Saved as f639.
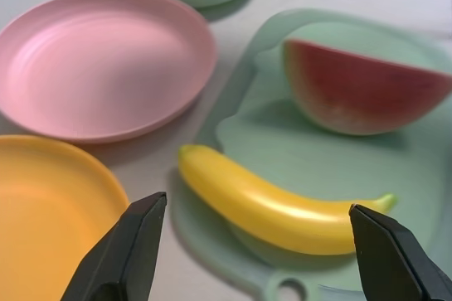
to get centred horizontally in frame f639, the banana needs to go left.
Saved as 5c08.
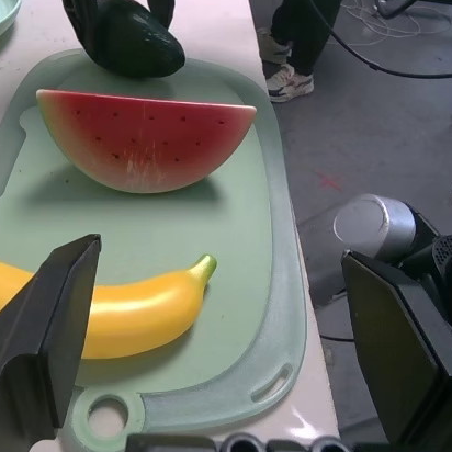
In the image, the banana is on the left.
